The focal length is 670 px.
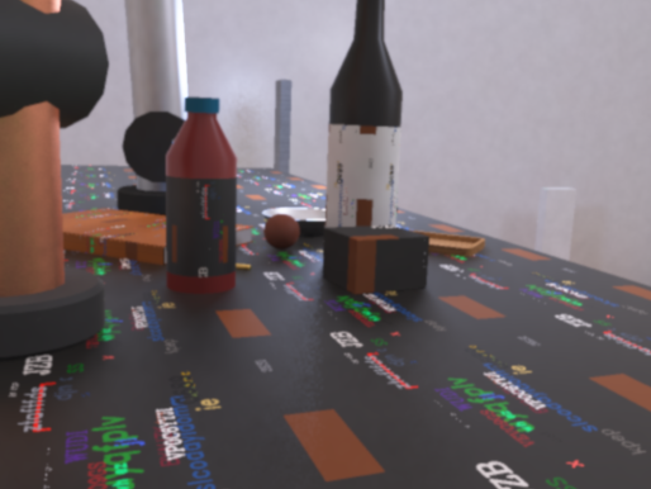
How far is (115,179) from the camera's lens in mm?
1565

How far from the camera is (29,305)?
16.55 inches

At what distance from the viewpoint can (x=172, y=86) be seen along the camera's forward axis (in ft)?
3.383

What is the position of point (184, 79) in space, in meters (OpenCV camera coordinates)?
(-0.219, -0.257, 1.051)

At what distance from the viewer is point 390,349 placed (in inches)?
18.28

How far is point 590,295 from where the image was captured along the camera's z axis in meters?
0.633

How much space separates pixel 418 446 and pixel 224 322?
0.744 feet

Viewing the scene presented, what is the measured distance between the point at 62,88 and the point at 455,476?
13.22 inches

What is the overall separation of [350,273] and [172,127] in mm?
519

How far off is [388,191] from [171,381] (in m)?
0.358

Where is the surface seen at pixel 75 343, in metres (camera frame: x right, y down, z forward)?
(-0.163, 0.065, 0.446)

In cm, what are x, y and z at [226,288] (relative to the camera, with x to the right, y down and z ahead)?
(-8.9, 3.9, 60.4)

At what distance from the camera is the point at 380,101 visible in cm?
66.6

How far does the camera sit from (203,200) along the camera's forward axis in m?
0.578

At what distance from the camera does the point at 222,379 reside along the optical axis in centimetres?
40.2

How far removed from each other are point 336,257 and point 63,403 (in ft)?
1.049

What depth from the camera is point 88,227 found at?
0.792 m

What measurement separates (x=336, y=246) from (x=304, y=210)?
341mm
